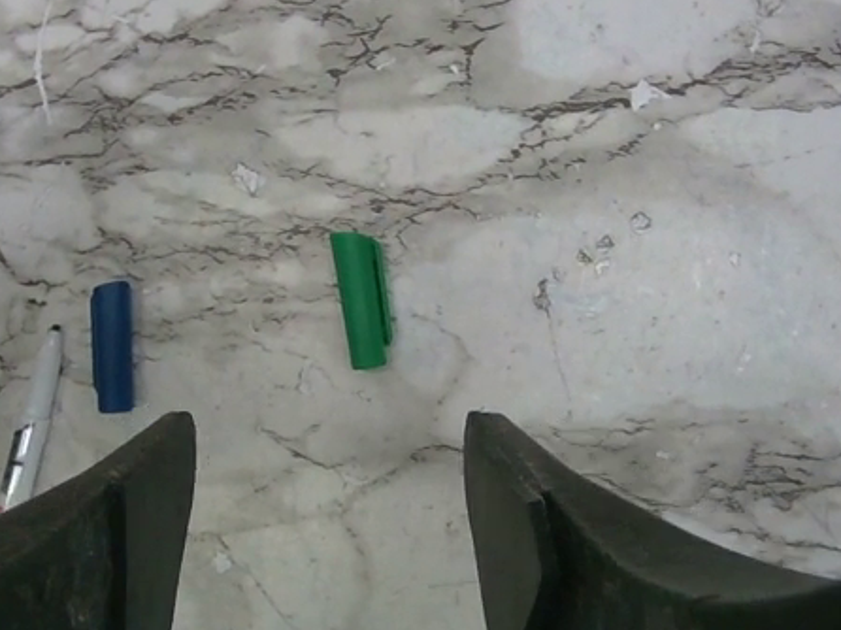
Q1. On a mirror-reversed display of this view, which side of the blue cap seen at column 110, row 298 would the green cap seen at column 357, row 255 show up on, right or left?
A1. left

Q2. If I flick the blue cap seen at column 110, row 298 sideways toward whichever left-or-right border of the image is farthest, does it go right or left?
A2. right

